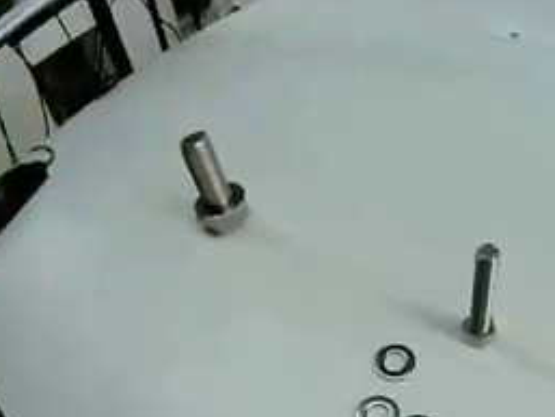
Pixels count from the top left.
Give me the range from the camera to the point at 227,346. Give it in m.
Roughly 0.236 m.

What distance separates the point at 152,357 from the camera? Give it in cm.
Roughly 24.6 cm.

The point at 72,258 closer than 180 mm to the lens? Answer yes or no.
No.

